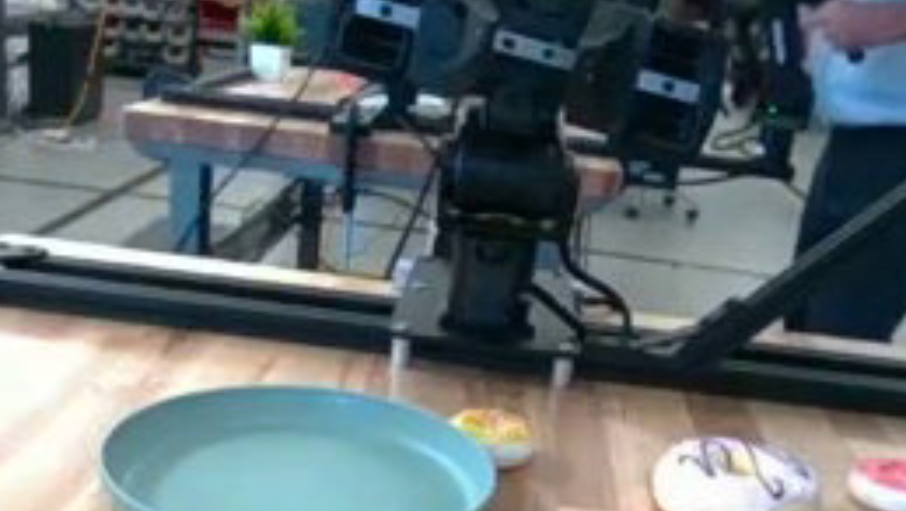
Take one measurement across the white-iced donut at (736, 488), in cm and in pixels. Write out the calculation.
Actual size ≈ 8.5 cm
Edge pixels: (651, 484), (819, 496)
Apparent size = √((819 - 651)² + (496 - 484)²) = 168 px
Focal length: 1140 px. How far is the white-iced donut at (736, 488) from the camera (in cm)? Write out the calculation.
Distance from the camera = focal length × actual size / apparent size = 1140 × 8.5 / 168 = 57.7 cm
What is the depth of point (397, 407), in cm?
62.7
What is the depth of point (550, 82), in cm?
56.3
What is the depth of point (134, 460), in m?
0.547
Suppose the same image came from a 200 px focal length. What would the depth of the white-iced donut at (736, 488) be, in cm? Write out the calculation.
Distance from the camera = focal length × actual size / apparent size = 200 × 8.5 / 168 = 10.1 cm
